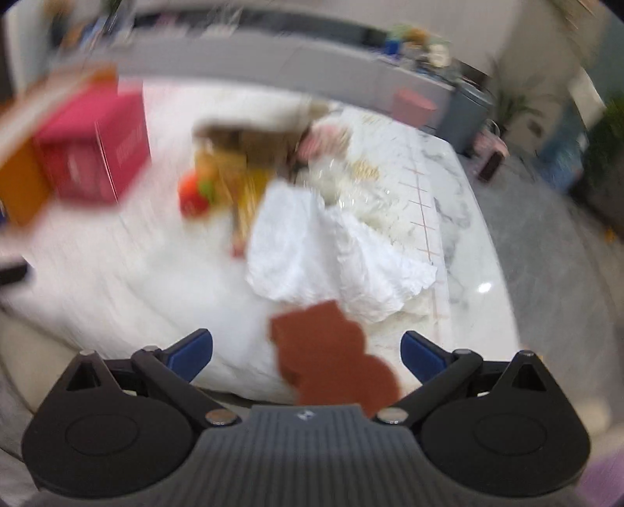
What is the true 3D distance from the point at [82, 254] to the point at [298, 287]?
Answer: roughly 272 millimeters
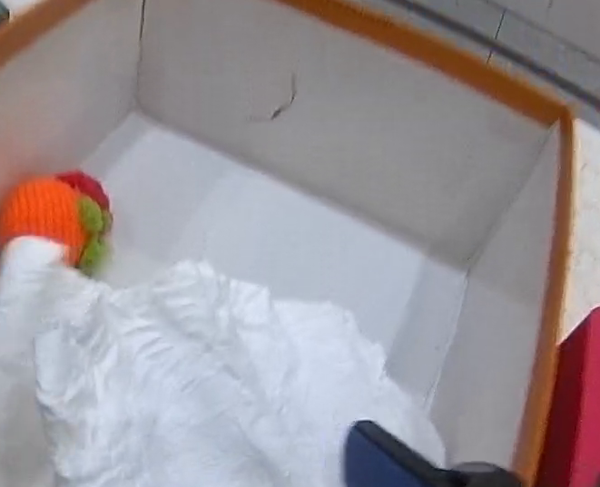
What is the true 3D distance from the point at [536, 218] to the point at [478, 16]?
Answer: roughly 1336 millimeters
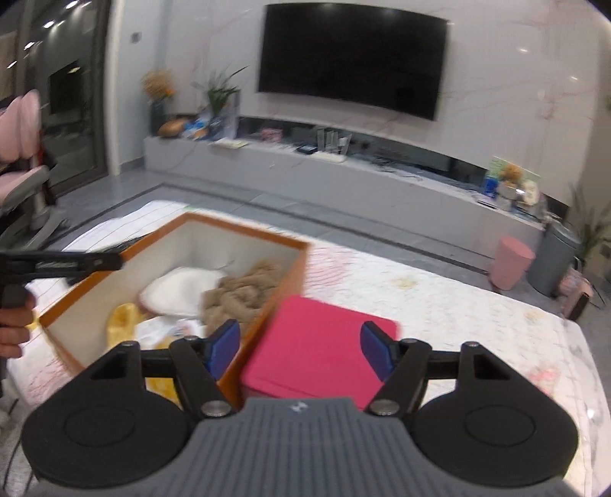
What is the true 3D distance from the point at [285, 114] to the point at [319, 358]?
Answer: roughly 1889 millimeters
